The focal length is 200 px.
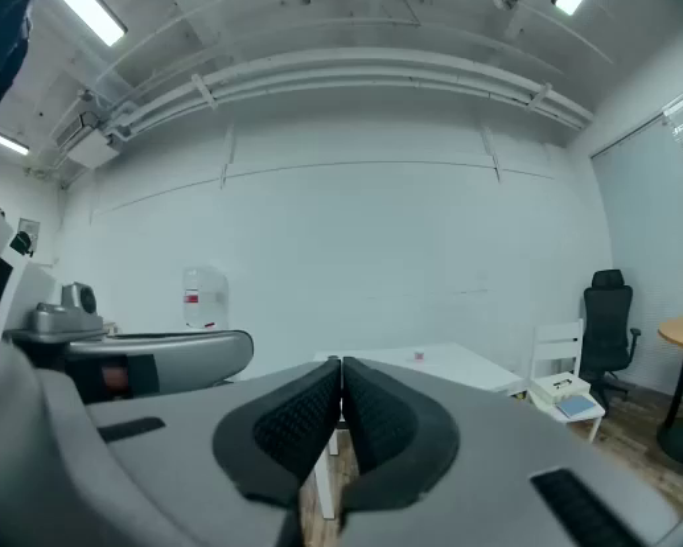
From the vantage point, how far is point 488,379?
0.656 metres

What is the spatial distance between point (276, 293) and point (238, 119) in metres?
1.723

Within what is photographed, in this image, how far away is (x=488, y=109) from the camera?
53.85 inches

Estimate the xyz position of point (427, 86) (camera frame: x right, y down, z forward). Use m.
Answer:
(0.668, -1.426, 1.097)

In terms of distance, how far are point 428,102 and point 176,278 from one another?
2843mm

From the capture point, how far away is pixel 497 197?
135.9 centimetres

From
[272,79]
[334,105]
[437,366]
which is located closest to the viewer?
[437,366]

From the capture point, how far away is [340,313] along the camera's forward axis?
55.93 inches

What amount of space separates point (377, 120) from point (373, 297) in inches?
58.36

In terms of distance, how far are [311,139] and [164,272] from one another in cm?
180.7

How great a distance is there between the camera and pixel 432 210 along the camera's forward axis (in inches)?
54.82

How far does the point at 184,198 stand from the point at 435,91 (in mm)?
2642

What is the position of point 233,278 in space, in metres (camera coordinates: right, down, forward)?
(-0.857, 0.045, 1.474)

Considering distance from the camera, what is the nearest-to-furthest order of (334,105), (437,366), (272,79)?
(437,366) → (272,79) → (334,105)

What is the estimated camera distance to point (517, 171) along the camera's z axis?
1.344m

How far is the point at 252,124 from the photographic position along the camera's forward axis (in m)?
1.488

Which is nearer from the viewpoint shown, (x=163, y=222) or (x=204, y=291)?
(x=204, y=291)

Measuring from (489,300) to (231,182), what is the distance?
7.631 feet

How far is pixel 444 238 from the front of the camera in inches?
54.58

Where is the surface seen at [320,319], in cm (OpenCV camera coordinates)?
(-15.2, 33.0, 142.8)

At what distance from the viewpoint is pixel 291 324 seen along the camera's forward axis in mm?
1440

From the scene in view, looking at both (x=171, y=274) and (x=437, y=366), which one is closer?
(x=437, y=366)

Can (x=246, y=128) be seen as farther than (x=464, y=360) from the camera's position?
Yes
